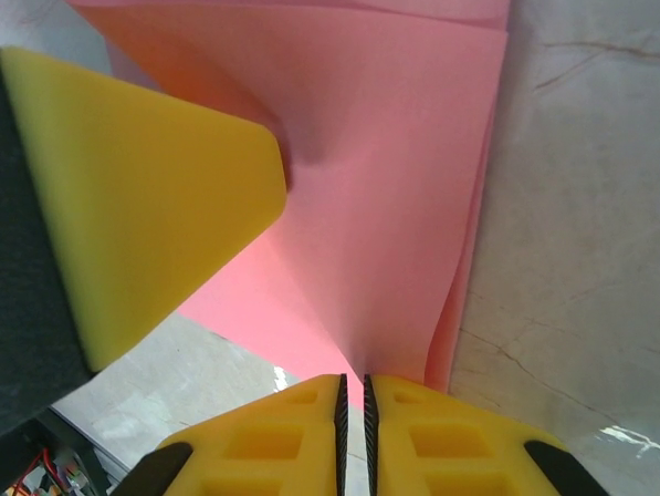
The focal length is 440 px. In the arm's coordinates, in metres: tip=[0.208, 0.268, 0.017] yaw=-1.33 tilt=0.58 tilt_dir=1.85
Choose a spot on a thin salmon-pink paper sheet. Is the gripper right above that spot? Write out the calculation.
Thin salmon-pink paper sheet: at (367, 64)
Going straight down, the gripper lands at: (370, 377)
Gap right in the picture: about -0.001 m
Gap up in the picture: about 0.066 m
Picture right, in the arm's axes = (cos(yaw), sin(yaw)) = (cos(-1.33), sin(-1.33)) = (0.238, -0.971)
Picture up, in the arm's axes = (-sin(yaw), cos(yaw)) = (0.971, 0.238)
Move = gap right * picture right + gap up * picture up = -0.001 * (0.238, -0.971) + 0.066 * (0.971, 0.238) = (0.064, 0.017) m
Goal = tip + move = (0.208, 0.268) + (0.064, 0.017) = (0.272, 0.285) m
Distance to move = sqrt(0.064^2 + 0.017^2) = 0.066 m
Lined up (within 0.02 m)? 0.066 >= 0.02, so no
